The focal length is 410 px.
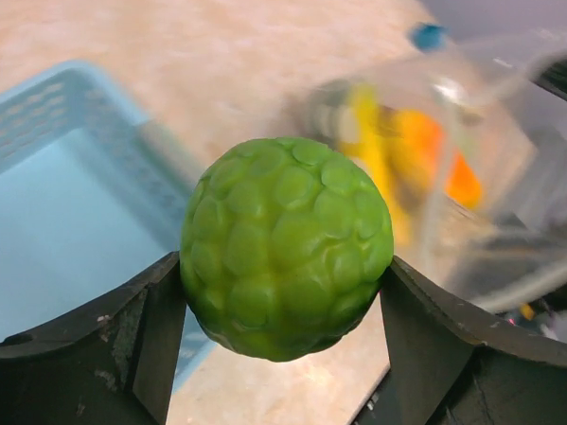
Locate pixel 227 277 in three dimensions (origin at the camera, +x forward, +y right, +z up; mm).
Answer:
(112, -15, -18)

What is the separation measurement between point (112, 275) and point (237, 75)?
246 millimetres

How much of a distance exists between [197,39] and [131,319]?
15.94 inches

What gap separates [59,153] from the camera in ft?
1.124

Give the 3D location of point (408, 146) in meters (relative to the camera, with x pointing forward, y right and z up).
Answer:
(0.356, 0.109, 0.058)

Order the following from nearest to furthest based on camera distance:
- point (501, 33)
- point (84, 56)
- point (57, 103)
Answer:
point (57, 103) → point (84, 56) → point (501, 33)

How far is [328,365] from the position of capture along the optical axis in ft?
1.272

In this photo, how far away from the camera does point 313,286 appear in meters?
0.108

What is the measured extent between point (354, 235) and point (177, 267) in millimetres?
57

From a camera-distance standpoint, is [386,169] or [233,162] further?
[386,169]

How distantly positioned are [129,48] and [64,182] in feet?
0.498

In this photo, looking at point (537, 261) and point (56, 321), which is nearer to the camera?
point (56, 321)

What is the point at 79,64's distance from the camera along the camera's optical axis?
0.907 feet

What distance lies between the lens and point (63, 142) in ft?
1.135

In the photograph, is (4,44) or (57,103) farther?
(4,44)

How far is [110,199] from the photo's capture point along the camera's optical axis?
349mm

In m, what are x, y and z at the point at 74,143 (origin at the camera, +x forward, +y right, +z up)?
(0.349, -0.180, 0.059)

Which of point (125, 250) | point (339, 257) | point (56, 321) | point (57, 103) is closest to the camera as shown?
point (56, 321)

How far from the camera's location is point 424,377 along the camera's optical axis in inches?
3.91

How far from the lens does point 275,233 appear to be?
0.109 metres

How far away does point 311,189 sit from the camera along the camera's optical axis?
0.378 feet

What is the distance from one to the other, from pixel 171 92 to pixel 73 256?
0.182m

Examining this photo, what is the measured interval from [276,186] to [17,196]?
29.2 cm
